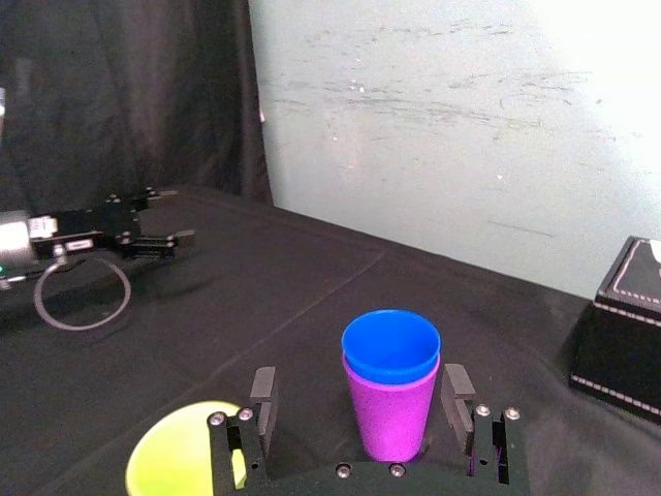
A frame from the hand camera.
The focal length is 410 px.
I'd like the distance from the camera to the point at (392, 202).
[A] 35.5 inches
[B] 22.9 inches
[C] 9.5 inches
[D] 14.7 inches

[A]

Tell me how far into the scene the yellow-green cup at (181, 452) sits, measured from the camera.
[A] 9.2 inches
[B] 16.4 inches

[A]

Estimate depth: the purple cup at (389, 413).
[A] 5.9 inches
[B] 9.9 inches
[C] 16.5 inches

[B]

